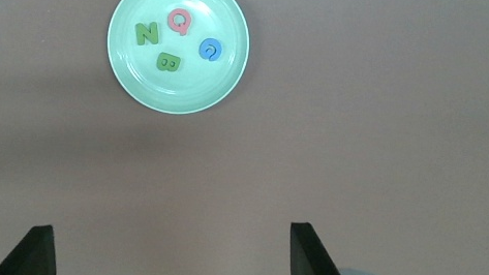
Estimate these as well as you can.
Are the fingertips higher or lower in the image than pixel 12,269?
Higher.
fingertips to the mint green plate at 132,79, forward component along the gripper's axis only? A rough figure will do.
42 centimeters.
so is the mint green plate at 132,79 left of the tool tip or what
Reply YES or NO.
YES.
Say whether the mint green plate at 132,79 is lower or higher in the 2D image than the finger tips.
Higher.
